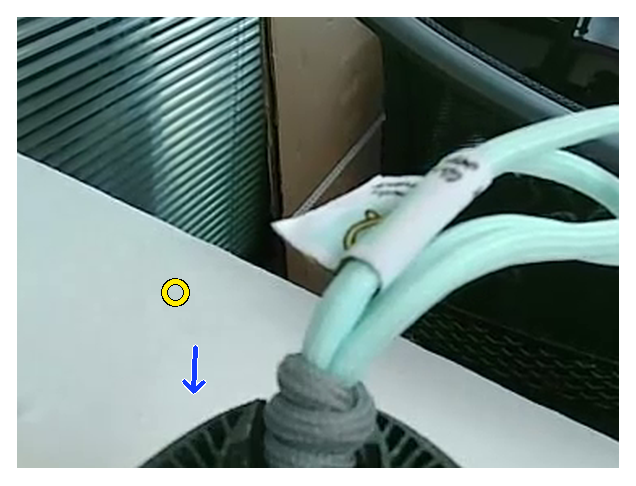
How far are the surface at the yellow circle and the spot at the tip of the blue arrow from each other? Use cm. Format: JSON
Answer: {"value_cm": 9.3}
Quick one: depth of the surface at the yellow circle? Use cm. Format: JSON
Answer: {"value_cm": 55.0}
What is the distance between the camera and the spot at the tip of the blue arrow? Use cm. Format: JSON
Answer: {"value_cm": 48.5}
